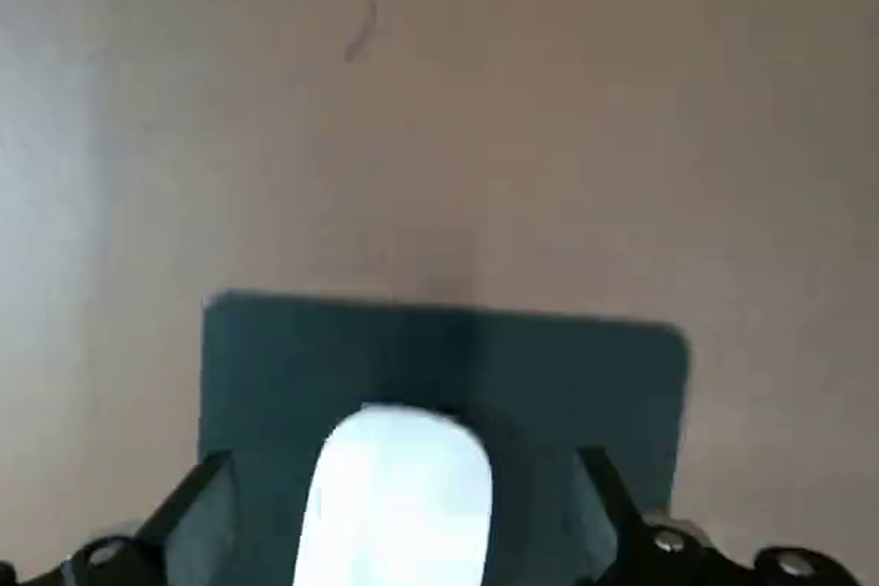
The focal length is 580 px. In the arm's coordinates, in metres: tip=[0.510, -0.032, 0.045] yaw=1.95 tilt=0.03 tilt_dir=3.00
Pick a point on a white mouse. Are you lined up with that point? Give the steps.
White mouse: pixel (398, 514)
Going straight down, the gripper lands at: (412, 431)
Gap right in the image ≈ -0.005 m
Gap up in the image ≈ -0.023 m
Image right, in the arm's axes = (cos(yaw), sin(yaw)) = (cos(1.95), sin(1.95)) = (-0.370, 0.929)
Image up, in the arm's axes = (-sin(yaw), cos(yaw)) = (-0.929, -0.370)
Move = gap right * image right + gap up * image up = -0.005 * (-0.370, 0.929) + (-0.023) * (-0.929, -0.370) = (0.023, 0.004) m
New position = tip + move = (0.510, -0.032) + (0.023, 0.004) = (0.533, -0.028) m
Distance to move = sqrt(0.023^2 + 0.004^2) = 0.023 m
Lined up (within 0.02 m)? 0.023 >= 0.02, so no
